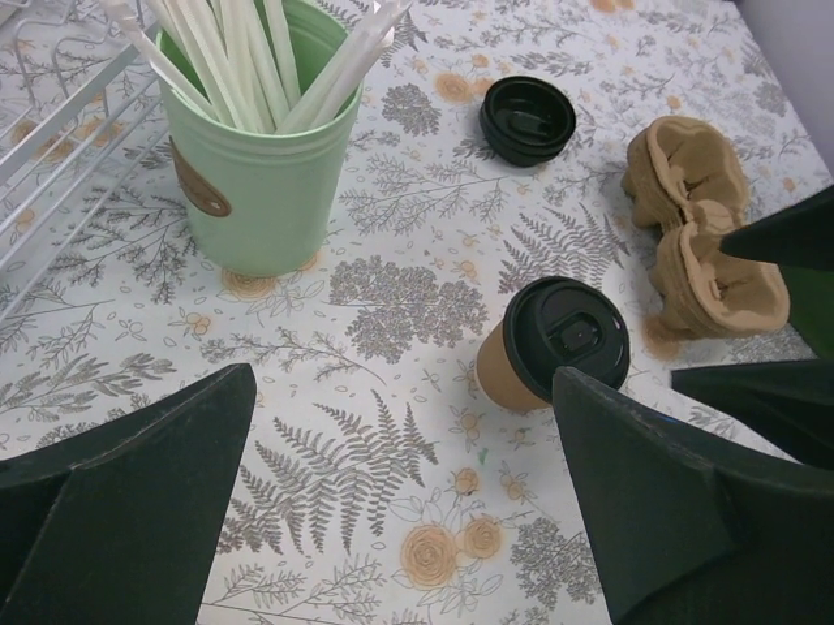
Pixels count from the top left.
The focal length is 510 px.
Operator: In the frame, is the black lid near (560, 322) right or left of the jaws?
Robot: right
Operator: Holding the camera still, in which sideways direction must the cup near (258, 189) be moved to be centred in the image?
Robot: right
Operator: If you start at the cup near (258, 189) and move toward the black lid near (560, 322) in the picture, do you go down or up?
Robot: down
